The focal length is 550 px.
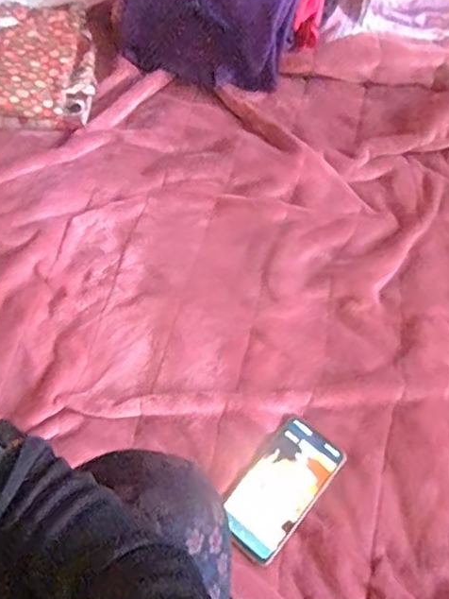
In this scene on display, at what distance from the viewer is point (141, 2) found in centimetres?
88.9

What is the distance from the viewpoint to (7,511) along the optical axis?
0.339m

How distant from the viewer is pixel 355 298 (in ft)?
2.585

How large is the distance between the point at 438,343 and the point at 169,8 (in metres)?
0.647

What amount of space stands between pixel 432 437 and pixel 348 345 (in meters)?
0.146

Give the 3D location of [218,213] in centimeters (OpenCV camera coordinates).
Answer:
(-1.4, -12.5, 81.9)

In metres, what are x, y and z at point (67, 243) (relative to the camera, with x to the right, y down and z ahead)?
(-0.228, -0.080, 0.757)

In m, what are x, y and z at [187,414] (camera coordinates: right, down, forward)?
(-0.049, 0.141, 0.670)

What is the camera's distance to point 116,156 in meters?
0.845

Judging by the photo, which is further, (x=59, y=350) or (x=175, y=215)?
(x=175, y=215)

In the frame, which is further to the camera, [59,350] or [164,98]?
[164,98]

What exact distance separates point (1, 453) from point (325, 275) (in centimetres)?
54.6

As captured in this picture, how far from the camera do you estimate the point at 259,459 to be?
0.671 meters

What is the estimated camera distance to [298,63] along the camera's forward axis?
36.72 inches

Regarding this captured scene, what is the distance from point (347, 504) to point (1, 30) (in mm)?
849

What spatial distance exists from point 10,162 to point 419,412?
0.674 metres

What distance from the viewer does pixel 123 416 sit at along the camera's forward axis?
667mm

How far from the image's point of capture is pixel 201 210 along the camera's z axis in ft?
2.684

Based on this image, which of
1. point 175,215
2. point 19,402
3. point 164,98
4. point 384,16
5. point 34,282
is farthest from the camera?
point 384,16

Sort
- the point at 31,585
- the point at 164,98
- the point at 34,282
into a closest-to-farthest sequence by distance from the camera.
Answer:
the point at 31,585
the point at 34,282
the point at 164,98

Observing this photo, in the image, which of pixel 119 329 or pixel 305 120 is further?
pixel 305 120

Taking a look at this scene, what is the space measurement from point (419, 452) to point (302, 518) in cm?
15.8

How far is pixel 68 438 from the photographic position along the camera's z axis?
65.3 centimetres
